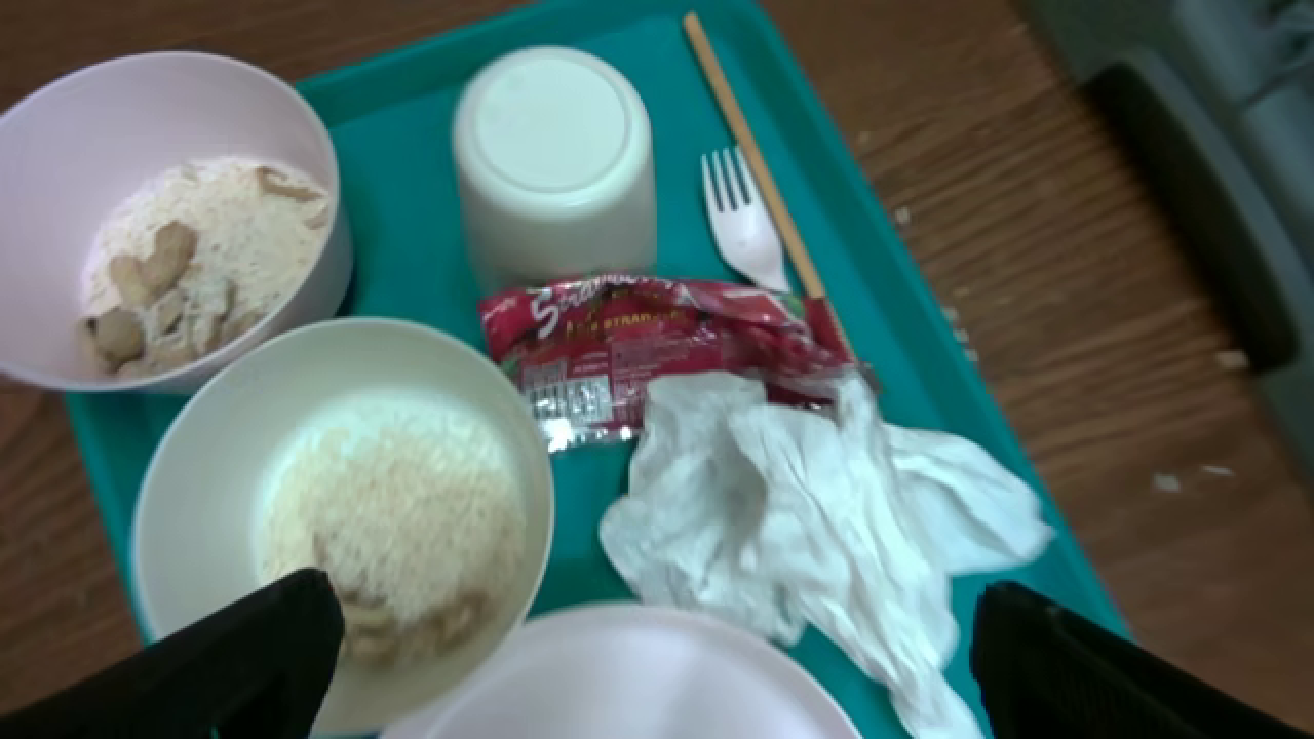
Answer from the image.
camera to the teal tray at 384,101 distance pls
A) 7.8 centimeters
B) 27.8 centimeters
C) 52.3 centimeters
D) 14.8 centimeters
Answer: B
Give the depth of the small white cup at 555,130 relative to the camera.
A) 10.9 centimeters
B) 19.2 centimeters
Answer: B
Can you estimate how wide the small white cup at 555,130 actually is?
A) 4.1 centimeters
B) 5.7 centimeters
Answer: B
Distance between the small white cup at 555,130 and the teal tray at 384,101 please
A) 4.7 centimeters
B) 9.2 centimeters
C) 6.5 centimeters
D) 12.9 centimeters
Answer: D
